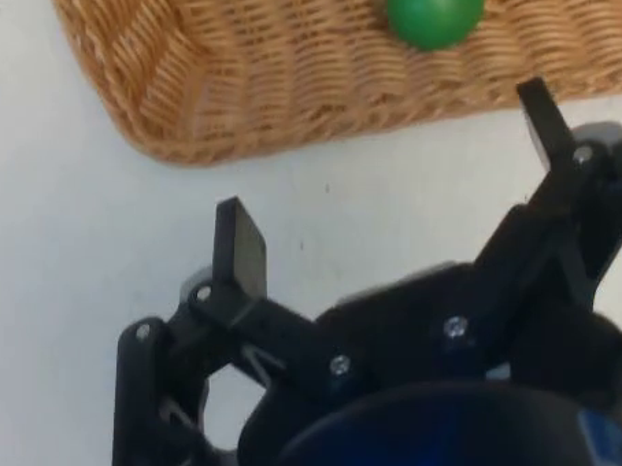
Depth check: which is nearer the camera, the surface at <30, 373> or the surface at <297, 63>? The surface at <297, 63>
Depth check: which is nearer the camera, the surface at <39, 287> or the surface at <141, 45>? The surface at <141, 45>
Depth check: which is nearer the camera, the surface at <236, 406> or the surface at <339, 147>? The surface at <339, 147>
Give the depth of the surface at <213, 437> relative to the camera. Round it. About 57 cm
